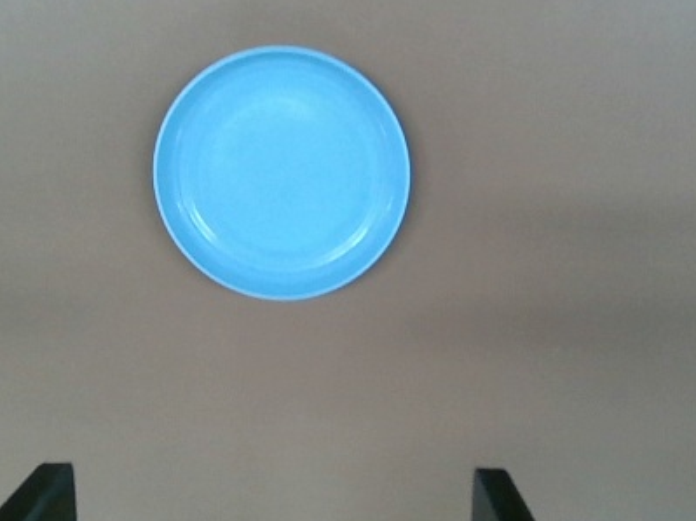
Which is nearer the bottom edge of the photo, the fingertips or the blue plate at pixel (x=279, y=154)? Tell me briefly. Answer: The fingertips are closer to the bottom edge than the blue plate at pixel (x=279, y=154).
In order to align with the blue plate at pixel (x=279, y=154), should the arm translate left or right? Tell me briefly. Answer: Left!
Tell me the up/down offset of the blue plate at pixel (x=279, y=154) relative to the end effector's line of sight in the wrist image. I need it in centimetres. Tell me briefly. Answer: Roughly 8.1 centimetres up.
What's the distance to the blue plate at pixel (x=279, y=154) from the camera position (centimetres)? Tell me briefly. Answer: 53.7 centimetres.
